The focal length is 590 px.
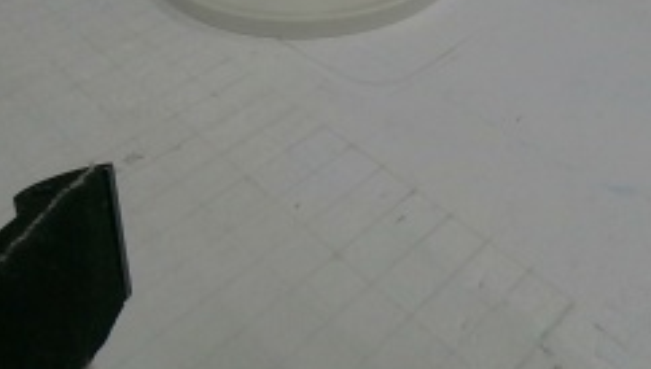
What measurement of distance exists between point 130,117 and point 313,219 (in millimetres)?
114

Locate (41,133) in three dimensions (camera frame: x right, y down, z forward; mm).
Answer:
(-138, -25, 287)

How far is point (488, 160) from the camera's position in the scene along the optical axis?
0.267 metres

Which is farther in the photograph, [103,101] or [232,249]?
[103,101]

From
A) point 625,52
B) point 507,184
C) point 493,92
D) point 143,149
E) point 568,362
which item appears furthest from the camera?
point 625,52

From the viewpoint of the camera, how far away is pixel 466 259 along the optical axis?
0.756ft

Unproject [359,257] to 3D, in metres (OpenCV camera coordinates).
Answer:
(0.013, 0.029, 0.233)

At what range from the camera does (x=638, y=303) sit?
21.6 cm

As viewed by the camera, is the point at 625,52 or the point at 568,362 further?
the point at 625,52

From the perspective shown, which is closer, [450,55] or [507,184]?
[507,184]

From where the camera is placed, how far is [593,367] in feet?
0.655

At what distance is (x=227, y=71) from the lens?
0.316 meters

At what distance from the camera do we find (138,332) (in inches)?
8.40

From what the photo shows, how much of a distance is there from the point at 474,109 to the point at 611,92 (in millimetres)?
74

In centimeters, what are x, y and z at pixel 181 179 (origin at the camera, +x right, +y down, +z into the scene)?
(-6.4, -0.3, 26.4)

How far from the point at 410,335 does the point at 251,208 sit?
8.6 cm

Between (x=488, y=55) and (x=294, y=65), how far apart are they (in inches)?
4.24

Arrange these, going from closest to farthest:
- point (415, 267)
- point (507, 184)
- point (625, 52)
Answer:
1. point (415, 267)
2. point (507, 184)
3. point (625, 52)

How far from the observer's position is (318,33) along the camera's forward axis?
1.097ft

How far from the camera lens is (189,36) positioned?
1.115 ft

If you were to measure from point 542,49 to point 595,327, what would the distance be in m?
0.172

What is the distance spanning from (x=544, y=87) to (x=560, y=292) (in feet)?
0.409

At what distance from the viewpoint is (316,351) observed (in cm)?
20.7
